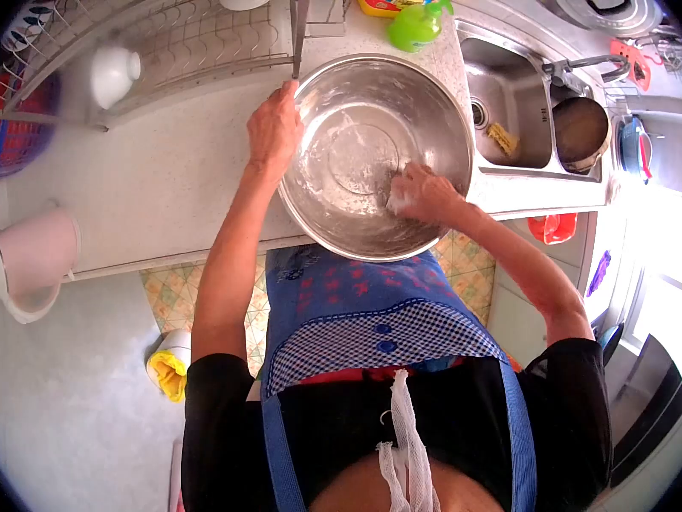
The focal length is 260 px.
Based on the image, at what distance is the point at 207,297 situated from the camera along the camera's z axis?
0.871ft

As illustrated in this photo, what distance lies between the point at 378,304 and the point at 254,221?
166mm

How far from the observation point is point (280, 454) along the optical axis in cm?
15.1

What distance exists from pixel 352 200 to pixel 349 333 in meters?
0.280

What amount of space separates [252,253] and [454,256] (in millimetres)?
1440

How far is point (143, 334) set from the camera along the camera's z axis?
1053 millimetres

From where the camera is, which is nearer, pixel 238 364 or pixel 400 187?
pixel 238 364

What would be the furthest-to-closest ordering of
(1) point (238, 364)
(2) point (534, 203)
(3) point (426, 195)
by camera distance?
(2) point (534, 203) → (3) point (426, 195) → (1) point (238, 364)

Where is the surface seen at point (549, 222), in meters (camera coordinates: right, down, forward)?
(0.848, -0.132, 0.809)

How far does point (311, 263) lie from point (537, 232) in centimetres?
82.5

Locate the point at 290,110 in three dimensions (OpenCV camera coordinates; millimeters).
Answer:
(-59, -168, 267)

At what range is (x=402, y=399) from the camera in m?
0.156

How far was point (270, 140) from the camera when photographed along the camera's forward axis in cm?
27.3

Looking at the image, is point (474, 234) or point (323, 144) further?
point (323, 144)

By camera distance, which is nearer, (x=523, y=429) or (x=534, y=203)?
(x=523, y=429)

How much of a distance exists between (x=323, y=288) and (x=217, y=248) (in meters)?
0.143

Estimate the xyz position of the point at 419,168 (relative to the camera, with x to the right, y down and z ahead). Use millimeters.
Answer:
(122, -135, 380)

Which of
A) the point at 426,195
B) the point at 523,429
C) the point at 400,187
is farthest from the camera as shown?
the point at 400,187

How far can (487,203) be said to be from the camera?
0.508m

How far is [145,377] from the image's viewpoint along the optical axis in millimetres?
963

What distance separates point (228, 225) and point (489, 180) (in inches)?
20.45

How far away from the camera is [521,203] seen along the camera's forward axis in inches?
21.24

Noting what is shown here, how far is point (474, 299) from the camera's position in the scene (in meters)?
1.670
